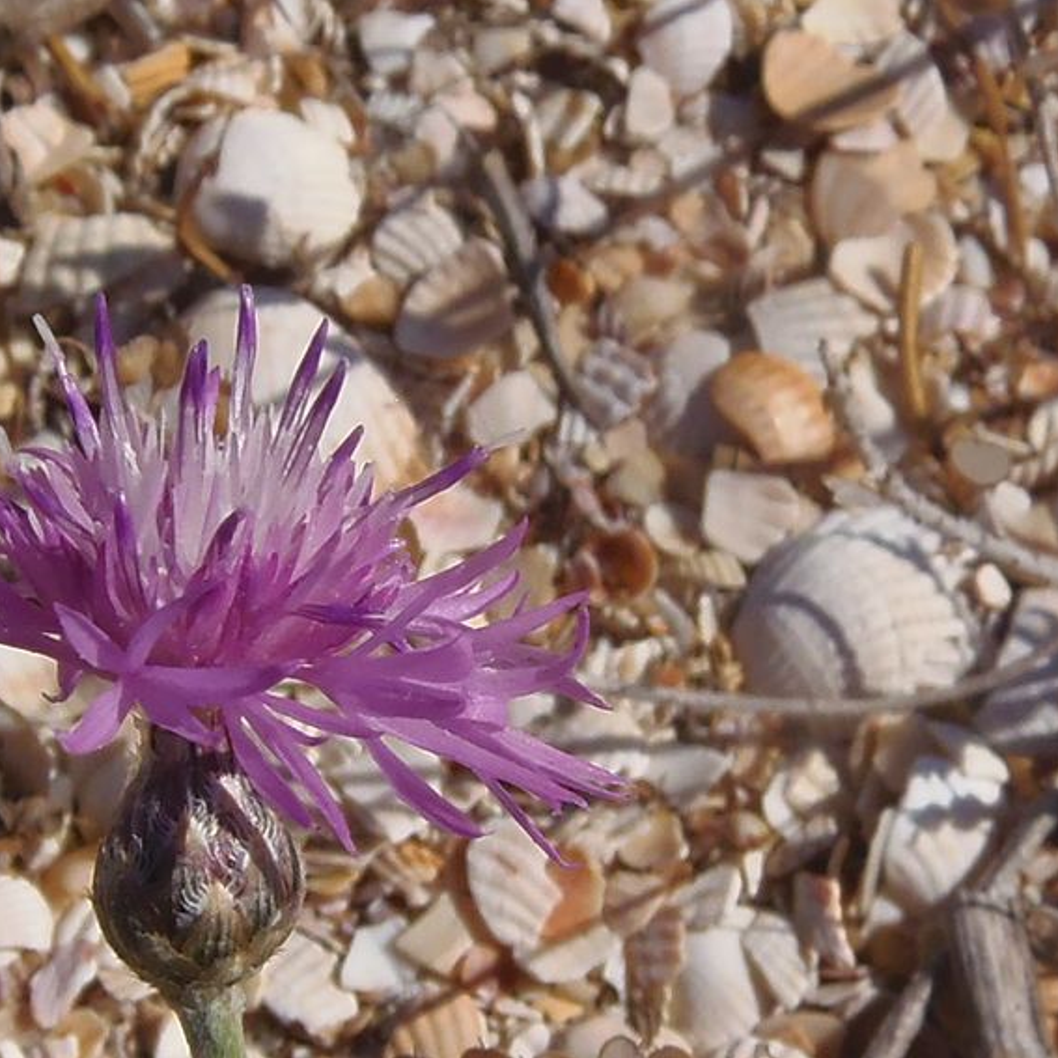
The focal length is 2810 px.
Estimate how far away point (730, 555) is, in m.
0.226
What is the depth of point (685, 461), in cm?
22.9
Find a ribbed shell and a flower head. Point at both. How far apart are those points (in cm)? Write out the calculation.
Ribbed shell: at (853, 612), depth: about 21.8 cm
Flower head: at (228, 594), depth: about 15.9 cm
Difference in the image plane: about 4.7 cm
Depth difference = 21.8 - 15.9 = 5.9 cm
Straight-line distance = sqrt(difference in the image plane^2 + depth difference^2) = sqrt(4.7^2 + 5.9^2) = 7.5 cm
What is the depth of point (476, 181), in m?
0.233
